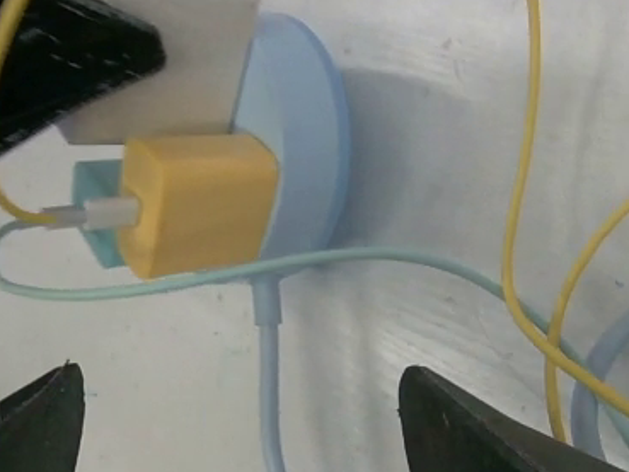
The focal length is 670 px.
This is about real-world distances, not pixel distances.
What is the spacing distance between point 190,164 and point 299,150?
38mm

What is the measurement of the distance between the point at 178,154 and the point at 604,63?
0.464 ft

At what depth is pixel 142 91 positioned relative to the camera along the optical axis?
0.668ft

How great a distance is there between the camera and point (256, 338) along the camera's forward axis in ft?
0.999

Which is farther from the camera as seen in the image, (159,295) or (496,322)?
(159,295)

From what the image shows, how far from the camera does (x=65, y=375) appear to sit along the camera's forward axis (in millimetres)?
132

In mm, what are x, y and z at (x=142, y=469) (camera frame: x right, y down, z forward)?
(-92, 125, 342)

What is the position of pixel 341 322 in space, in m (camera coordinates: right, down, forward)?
(0.011, 0.036, 0.280)

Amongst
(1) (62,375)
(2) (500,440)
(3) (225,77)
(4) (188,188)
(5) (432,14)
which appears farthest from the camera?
(5) (432,14)

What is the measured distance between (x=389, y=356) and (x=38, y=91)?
16.2 cm

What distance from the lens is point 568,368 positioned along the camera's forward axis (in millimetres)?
217

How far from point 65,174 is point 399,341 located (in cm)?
23.7

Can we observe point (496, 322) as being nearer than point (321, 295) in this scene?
Yes

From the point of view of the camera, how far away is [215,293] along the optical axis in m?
0.321

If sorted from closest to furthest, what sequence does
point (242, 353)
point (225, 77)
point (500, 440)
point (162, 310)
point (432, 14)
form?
point (500, 440)
point (225, 77)
point (432, 14)
point (242, 353)
point (162, 310)

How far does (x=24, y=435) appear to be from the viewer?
104 mm

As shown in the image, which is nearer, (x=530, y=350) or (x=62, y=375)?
(x=62, y=375)

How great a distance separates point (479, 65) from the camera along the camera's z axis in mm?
256

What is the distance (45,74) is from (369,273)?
147 millimetres

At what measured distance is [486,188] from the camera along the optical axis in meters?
0.251

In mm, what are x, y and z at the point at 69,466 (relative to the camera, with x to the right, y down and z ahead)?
(-51, 47, 130)

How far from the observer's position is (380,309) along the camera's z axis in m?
0.270

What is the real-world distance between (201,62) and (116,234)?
0.200 ft
